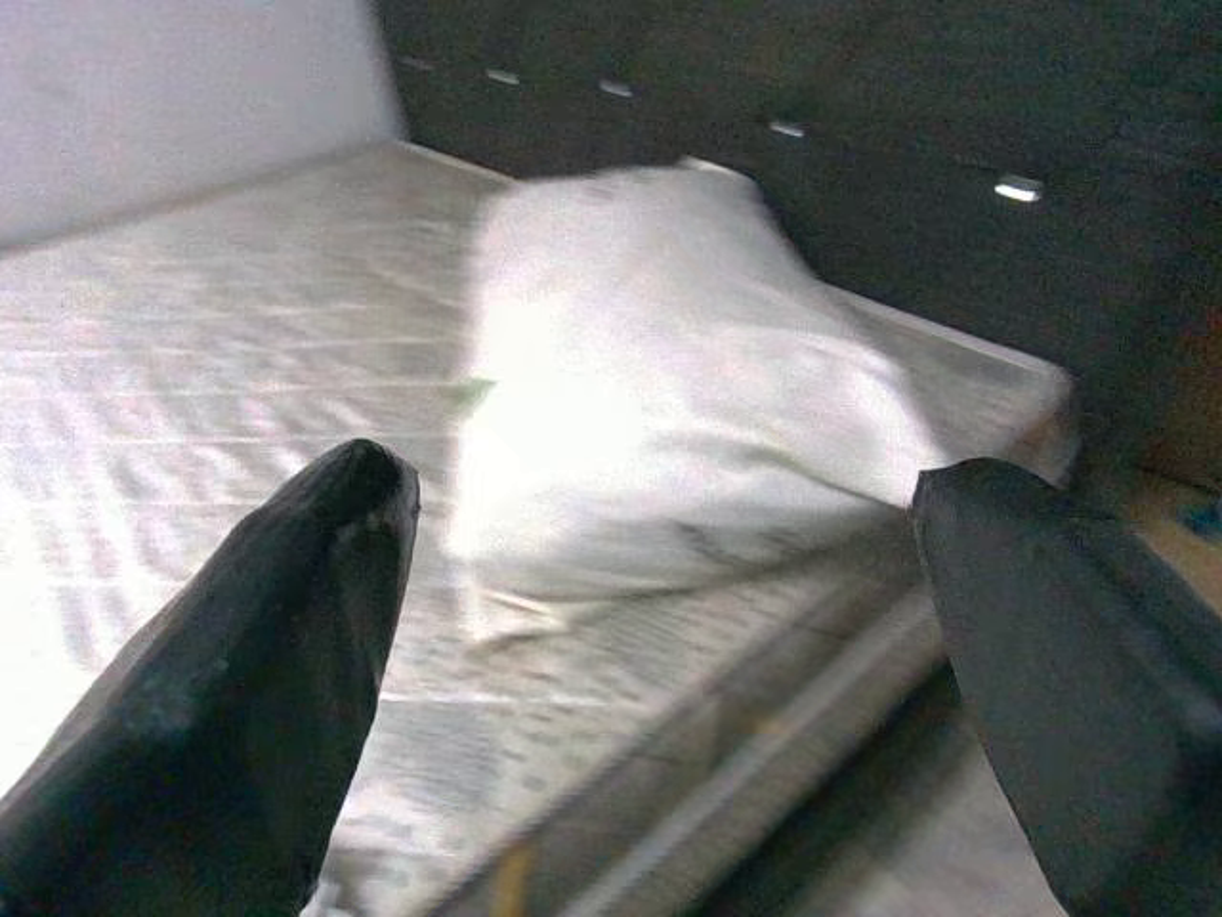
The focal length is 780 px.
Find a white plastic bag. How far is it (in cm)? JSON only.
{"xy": [684, 421], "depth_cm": 50.2}
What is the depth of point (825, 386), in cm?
51.0
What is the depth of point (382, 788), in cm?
45.4
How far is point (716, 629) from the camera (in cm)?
53.2
